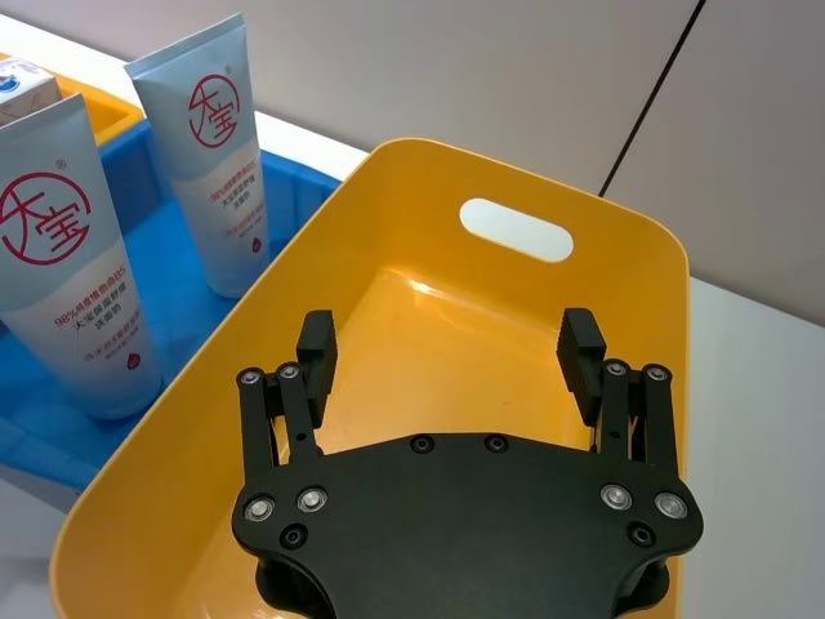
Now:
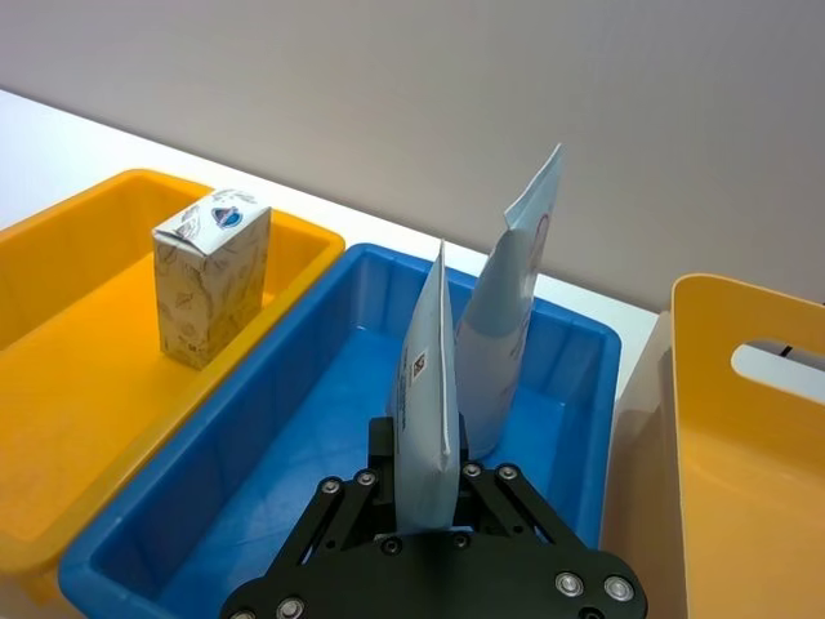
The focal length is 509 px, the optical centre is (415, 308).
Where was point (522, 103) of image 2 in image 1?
[294, 105]
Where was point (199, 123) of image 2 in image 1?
hidden
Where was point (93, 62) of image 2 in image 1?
out of view
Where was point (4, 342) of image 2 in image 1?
out of view
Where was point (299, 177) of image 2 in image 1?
hidden
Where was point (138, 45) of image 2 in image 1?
out of view
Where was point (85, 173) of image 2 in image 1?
out of view
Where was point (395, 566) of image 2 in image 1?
on the gripper
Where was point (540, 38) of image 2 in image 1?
[288, 51]
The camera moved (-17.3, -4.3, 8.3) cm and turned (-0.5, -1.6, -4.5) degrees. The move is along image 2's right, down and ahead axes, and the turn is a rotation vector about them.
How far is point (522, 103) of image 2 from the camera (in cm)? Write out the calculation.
In image 1: (294, 105)
Lens distortion: small
Without the rotation = (294, 105) rotated by (0.5, 1.6, 4.5) degrees = (325, 93)
Parallax in x = 325 − 522 = -197 px
Pixels from centre = 325 − 415 = -90 px
Depth = (focal length × move right − pixels from centre × move ahead) / parallax = (509 × (-17.3) − (-90) × 8.3) / (-197) = (-8805.7 − (-747)) / (-197) = -8058.7 / (-197) = 40.9 cm
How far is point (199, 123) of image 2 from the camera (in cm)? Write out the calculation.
In image 1: hidden, so can't triangulate
Depth ≈ 53.4 cm
